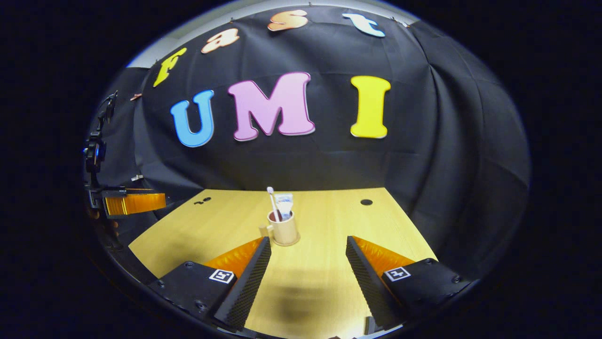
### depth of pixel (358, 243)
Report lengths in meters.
0.122 m

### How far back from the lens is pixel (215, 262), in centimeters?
8.3 cm

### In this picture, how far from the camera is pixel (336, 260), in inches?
13.0 in

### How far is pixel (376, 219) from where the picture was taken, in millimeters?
474 mm

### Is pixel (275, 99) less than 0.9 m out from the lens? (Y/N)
Y

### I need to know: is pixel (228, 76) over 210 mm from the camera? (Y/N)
Y

